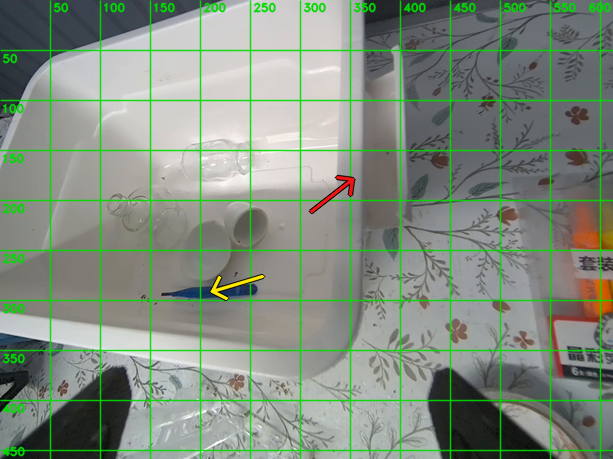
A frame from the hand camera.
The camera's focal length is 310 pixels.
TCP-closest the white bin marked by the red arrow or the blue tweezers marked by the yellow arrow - The white bin.
